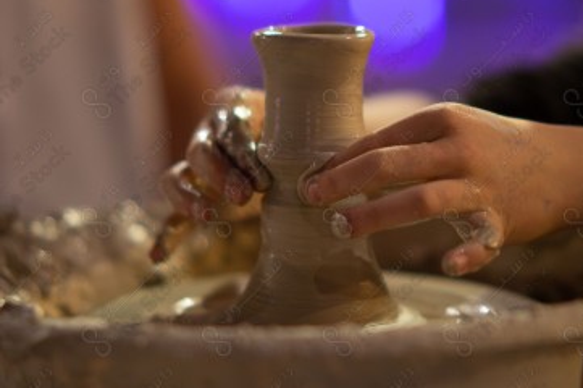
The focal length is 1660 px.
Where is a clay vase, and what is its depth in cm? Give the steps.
Pixel: (291, 157)
Endpoints: (310, 25), (310, 322)
Size in the image = 322 - 25 = 297 px
Real size ≈ 18.5 cm
Depth = focal length × real size / size in the image = 1660 × 18.5 / 297 = 103.4 cm
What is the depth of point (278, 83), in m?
1.036
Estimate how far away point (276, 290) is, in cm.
104.8
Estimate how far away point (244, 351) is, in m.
0.835
